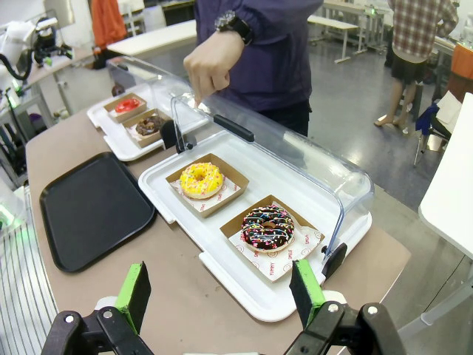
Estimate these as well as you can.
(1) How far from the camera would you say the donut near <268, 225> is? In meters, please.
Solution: 0.459 m, roughly.
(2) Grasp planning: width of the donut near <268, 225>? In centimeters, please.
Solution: Around 9.0 cm, I'd say.
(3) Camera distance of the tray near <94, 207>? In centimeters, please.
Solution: 57.6 cm.
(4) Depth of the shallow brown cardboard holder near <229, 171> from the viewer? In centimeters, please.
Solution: Looks like 59.7 cm.
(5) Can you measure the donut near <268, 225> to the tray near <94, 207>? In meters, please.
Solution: Around 0.414 m.
